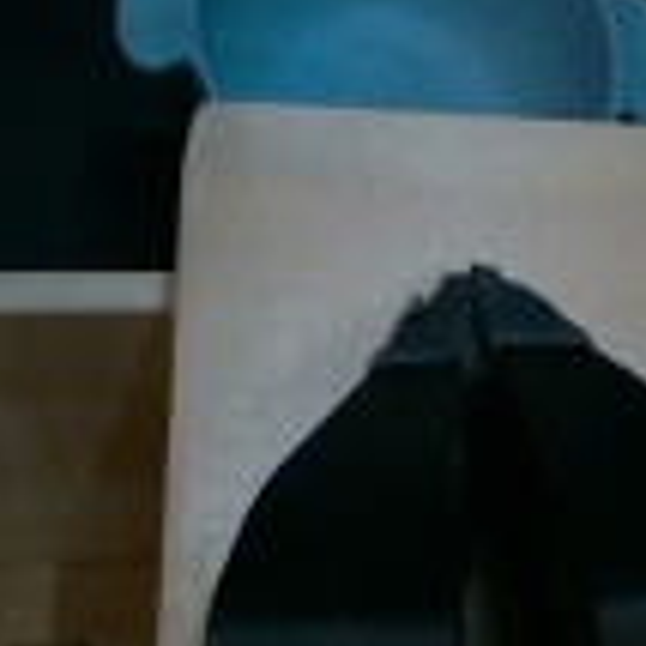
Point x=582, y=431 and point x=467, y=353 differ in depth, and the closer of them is point x=582, y=431.
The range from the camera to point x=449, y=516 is 9cm.
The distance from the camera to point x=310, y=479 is 9cm.
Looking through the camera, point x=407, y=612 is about 8cm away.
